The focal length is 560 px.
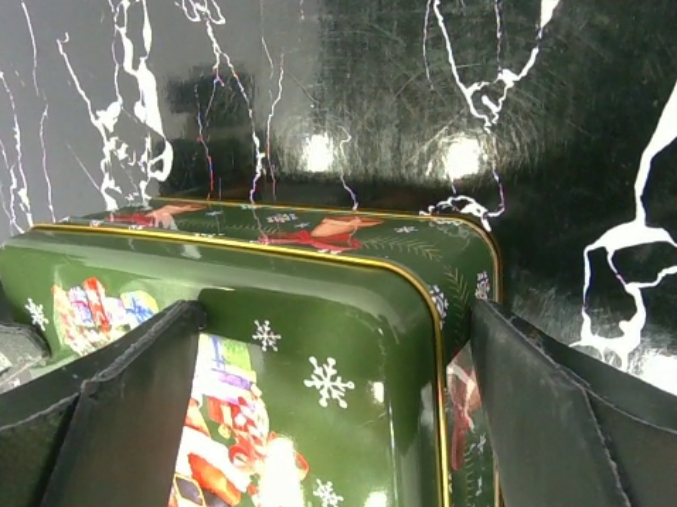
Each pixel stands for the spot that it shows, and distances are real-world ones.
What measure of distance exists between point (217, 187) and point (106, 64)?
8.1 cm

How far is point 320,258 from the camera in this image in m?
0.141

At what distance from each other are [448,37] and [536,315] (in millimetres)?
84

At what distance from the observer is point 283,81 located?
19.1cm

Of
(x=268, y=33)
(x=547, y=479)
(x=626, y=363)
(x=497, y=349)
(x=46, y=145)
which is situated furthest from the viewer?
(x=46, y=145)

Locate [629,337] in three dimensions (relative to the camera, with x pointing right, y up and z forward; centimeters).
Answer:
(7.9, -2.3, 15.0)

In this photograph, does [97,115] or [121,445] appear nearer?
[121,445]

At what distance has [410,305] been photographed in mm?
124

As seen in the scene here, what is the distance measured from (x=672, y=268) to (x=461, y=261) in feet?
0.173

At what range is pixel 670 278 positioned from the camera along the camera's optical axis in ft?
0.459

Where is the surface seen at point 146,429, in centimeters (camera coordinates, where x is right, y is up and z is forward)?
(-3.7, -3.4, 10.8)

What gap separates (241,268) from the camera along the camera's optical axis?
0.466 ft

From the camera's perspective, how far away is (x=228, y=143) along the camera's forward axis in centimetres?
21.5

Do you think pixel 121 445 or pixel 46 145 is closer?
pixel 121 445

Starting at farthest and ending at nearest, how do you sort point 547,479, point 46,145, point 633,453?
point 46,145 → point 547,479 → point 633,453

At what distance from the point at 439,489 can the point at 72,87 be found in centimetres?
24.2

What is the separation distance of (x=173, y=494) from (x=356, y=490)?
8.1 centimetres

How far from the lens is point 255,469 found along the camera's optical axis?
15.7 cm

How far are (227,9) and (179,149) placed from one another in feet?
0.208

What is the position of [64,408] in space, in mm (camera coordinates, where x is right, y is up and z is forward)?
(-39, -22, 79)

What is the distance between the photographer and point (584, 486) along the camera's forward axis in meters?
0.080

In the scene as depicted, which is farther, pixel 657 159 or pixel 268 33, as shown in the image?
pixel 268 33

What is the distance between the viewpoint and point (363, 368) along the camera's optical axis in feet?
0.405
